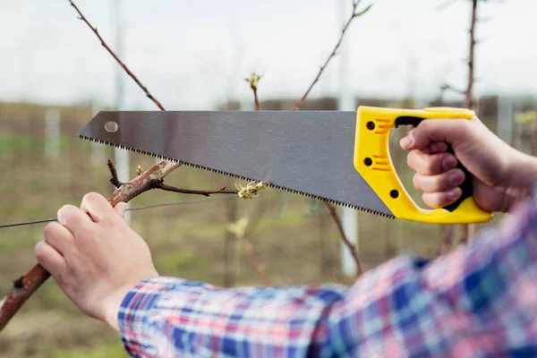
**how wide is the yellow saw handle at pixel (387, 174), more than 0.22 m? True or false?**
false

**Determine the physical width of the thin twig at pixel (189, 191). Measure in m. Tell me briefly.**
Looks like 0.005 m.

**Tell me how far into the scene the handsaw at pixel (294, 152) sits, measured from the camera. Measure in m. Tell me briefly.**
Estimated at 0.984 m.

**Which has the bigger maximum extent, the black rubber grip at pixel (459, 166) or the handsaw at pixel (294, 152)? Answer in a sentence.**
The handsaw is the bigger object.

**The length of the thin twig at pixel (189, 191) is what in m? Tell me briefly.**
About 0.091 m.

